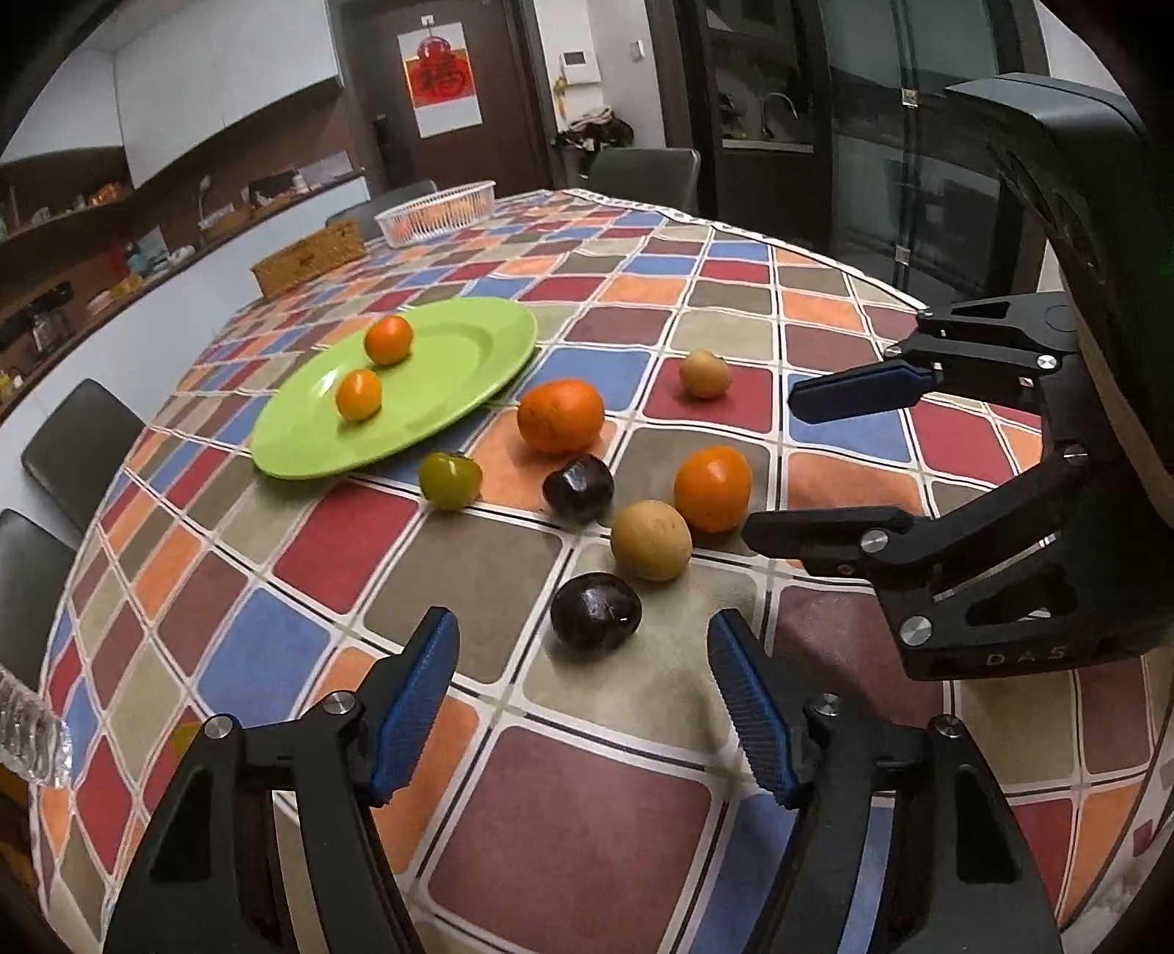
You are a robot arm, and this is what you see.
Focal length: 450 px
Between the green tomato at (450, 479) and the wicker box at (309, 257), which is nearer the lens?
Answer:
The green tomato
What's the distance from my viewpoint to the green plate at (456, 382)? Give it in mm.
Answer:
278 mm
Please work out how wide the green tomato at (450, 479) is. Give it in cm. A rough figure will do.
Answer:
3 cm
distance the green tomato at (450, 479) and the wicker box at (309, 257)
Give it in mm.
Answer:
907 mm
